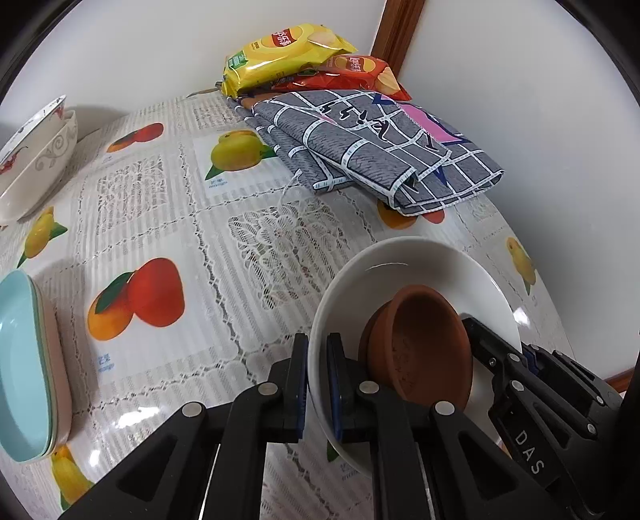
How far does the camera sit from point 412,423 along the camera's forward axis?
6.4 centimetres

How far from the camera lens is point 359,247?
7.38 inches

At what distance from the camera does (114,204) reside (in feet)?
0.545

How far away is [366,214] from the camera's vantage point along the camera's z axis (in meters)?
0.198

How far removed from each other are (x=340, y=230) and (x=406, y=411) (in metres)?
0.148

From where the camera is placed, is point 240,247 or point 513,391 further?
point 240,247

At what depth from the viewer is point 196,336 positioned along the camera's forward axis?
137mm

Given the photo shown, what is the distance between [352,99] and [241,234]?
0.205 metres

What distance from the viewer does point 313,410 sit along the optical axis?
0.131 meters

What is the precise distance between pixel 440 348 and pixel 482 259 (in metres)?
0.146

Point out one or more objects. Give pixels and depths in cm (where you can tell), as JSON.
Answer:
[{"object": "stacked bowls", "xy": [36, 160]}, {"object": "white bowl", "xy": [390, 265], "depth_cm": 12.4}, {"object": "wall", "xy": [100, 110]}]

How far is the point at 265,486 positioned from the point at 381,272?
0.460ft

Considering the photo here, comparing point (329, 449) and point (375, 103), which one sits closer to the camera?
point (329, 449)

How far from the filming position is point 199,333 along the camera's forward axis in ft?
0.454

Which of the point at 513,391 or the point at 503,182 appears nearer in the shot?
the point at 513,391

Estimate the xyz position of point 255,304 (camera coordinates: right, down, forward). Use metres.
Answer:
(-0.039, 0.017, 0.154)

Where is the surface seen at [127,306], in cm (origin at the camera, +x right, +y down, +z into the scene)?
(-13.1, 1.9, 13.3)

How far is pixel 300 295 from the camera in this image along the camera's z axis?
0.163 m
